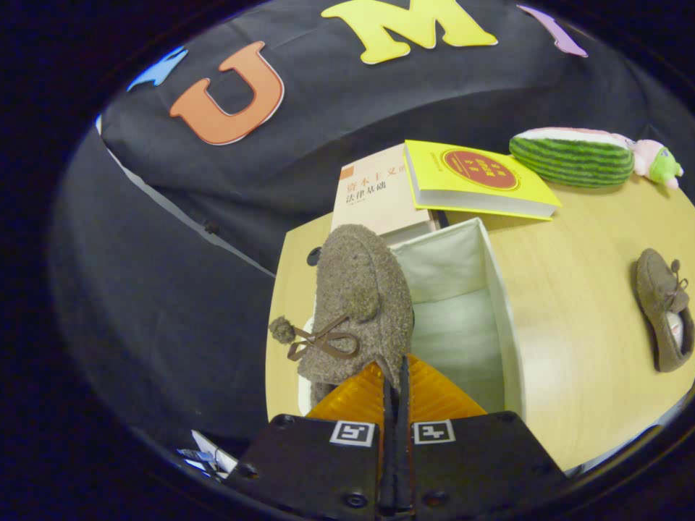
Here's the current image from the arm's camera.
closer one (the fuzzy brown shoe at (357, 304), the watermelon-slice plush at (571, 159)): the fuzzy brown shoe
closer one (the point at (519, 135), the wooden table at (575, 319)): the wooden table at (575, 319)
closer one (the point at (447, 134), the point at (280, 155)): the point at (447, 134)
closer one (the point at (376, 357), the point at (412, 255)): the point at (376, 357)
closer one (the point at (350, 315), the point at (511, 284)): the point at (350, 315)
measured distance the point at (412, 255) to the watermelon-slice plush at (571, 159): 36.6 centimeters
